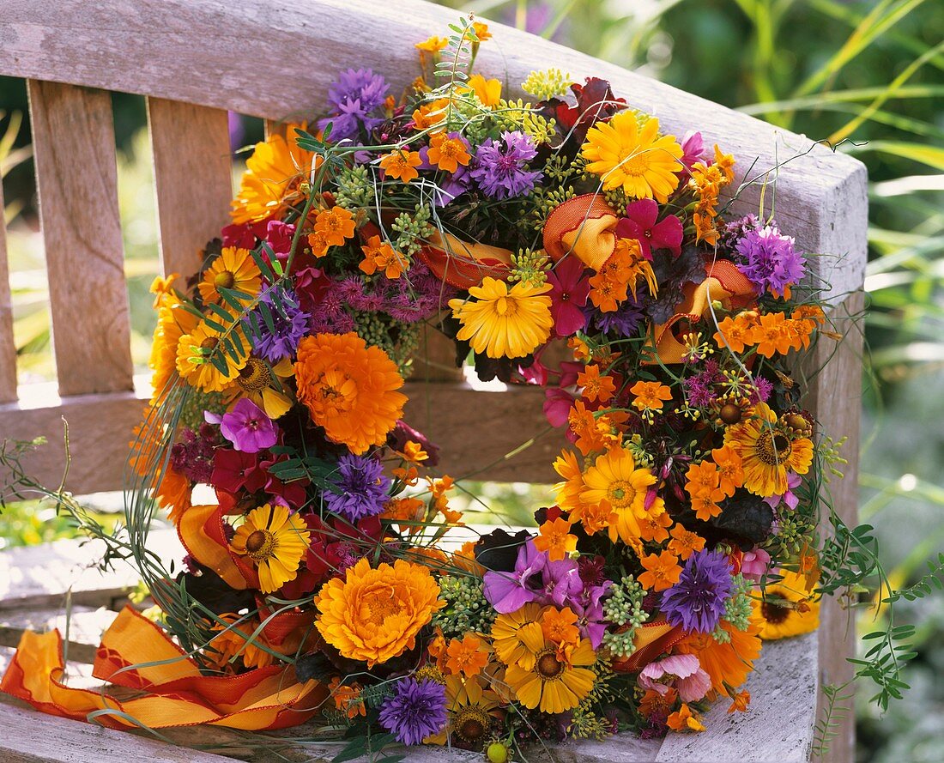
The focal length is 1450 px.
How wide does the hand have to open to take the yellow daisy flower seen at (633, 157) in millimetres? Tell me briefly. 55mm
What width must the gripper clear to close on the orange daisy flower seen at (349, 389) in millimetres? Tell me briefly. About 72mm, judging by the image.
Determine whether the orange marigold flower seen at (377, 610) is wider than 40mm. Yes
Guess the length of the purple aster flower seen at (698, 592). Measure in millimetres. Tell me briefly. Roughly 45mm.
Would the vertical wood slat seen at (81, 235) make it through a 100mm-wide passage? Yes
